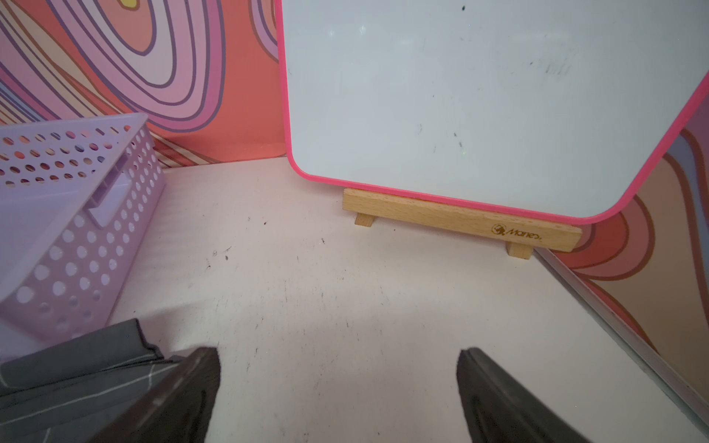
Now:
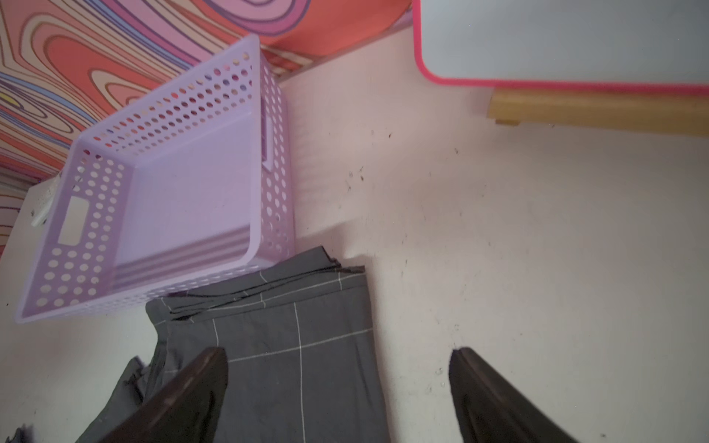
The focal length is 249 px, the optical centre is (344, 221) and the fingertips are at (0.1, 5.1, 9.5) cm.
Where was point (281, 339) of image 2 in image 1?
out of view
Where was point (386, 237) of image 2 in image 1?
[238, 321]
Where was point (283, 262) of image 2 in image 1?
[58, 347]
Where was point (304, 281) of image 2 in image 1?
[89, 385]
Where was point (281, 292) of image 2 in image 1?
[30, 410]
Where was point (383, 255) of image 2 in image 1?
[229, 342]
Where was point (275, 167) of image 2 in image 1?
[114, 227]
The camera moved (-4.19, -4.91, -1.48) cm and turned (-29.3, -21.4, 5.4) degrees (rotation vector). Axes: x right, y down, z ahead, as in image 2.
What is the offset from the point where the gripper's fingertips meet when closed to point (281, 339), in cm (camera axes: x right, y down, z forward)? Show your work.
Same point in image 1: out of view, so can't triangulate
Estimated depth ≈ 24.1 cm
Right of the camera ≈ -6.1 cm
Down from the camera ≈ 10.7 cm
Offset = (right, down, depth) - fingertips = (-6.1, 10.7, 24.1) - (0.1, 5.1, 9.5) = (-6.2, 5.6, 14.6) cm
Between the fingers? no
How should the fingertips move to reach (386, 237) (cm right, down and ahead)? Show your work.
Same point in image 1: (238, 321)
Lens distortion: small, but non-square pixels can throw off triangulation
Estimated depth ≈ 24.5 cm
Right of the camera = (x - centre x) * depth / focal length = (386 - 344) * 24.5 / 249 = 4.1 cm
Down from the camera = (y - centre y) * depth / focal length = (237 - 221) * 24.5 / 249 = 1.6 cm
Offset = (right, down, depth) - fingertips = (4.1, 1.6, 24.5) - (0.1, 5.1, 9.5) = (4.0, -3.5, 15.0) cm
Between the fingers? no
